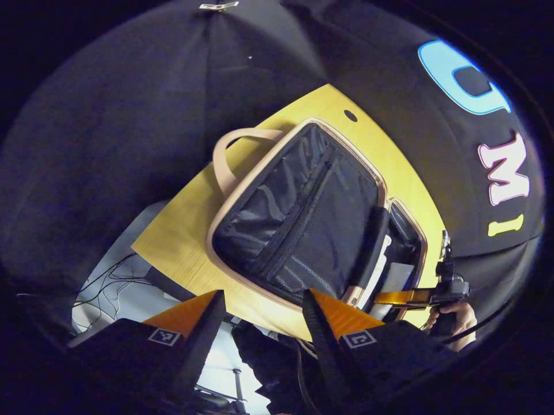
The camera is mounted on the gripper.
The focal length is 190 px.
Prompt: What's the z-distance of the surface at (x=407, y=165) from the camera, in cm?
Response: Depth: 57.9 cm.

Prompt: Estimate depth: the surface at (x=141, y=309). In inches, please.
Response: It's about 25.9 in away.

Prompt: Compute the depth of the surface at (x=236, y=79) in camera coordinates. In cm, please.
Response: Looks like 46.5 cm.

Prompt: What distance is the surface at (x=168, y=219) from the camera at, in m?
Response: About 0.234 m.

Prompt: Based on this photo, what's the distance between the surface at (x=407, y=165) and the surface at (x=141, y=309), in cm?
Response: My estimate is 150.9 cm.

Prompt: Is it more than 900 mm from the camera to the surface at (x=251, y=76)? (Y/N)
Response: N.

